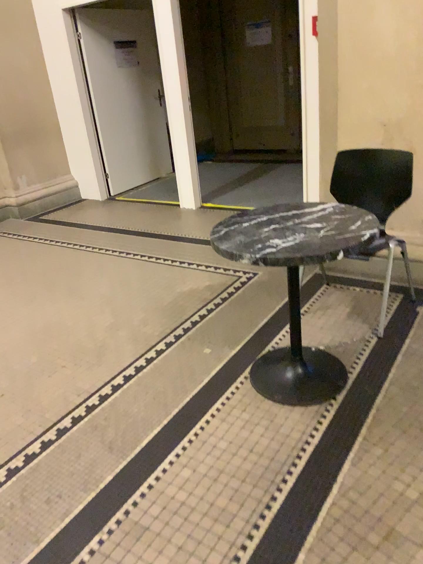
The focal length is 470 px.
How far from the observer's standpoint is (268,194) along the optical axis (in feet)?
15.9

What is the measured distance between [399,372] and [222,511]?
1007mm

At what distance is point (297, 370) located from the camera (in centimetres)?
211

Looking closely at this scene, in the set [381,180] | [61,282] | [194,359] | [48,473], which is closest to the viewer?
[48,473]

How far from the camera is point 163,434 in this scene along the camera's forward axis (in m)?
1.85

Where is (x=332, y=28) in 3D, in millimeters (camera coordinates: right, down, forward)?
(688, -1392, 2629)

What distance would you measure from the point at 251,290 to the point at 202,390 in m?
0.95

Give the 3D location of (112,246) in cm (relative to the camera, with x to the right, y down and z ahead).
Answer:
(-83, -25, 394)

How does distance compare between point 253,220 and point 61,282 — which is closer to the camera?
point 253,220

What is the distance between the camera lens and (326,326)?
2.44 meters

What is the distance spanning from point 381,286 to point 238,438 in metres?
1.49

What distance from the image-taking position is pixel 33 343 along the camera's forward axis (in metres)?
2.62

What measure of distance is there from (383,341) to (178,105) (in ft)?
10.5

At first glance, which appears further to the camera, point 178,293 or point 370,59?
point 178,293

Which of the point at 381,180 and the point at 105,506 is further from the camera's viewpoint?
the point at 381,180

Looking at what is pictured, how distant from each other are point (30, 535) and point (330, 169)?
8.45 feet

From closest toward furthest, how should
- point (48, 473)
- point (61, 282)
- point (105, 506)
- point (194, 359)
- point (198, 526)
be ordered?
point (198, 526)
point (105, 506)
point (48, 473)
point (194, 359)
point (61, 282)

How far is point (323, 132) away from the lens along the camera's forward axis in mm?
3004

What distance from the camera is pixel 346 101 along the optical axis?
8.82ft

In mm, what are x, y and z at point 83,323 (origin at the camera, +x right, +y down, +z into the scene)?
(-750, 284, 2762)

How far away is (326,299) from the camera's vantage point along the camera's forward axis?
2.71 m

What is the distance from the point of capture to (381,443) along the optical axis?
5.55 ft

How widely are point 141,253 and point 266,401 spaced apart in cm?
205
